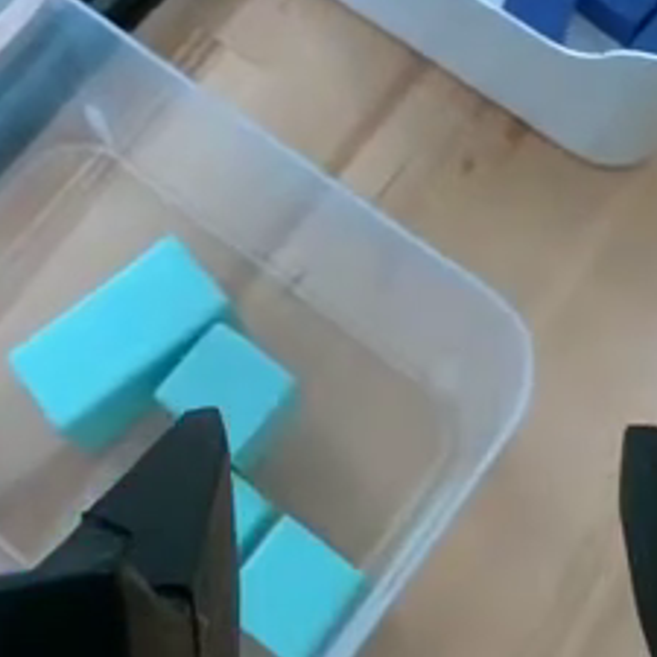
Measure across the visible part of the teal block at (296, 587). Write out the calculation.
Actual size ≈ 3.0 cm
Edges: (258, 640), (328, 546)
Size in pixels = sqrt((328 - 258)^2 + (640 - 546)^2) = 117 px
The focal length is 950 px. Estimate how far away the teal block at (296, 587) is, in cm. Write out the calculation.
Distance from the camera = focal length * actual size / size in pixels = 950 * 3.0 / 117 = 24.4 cm
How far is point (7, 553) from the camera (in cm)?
28.4
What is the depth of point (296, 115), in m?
0.34
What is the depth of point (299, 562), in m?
0.26
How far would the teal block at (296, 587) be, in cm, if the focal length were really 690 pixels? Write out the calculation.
Distance from the camera = focal length * actual size / size in pixels = 690 * 3.0 / 117 = 17.7 cm
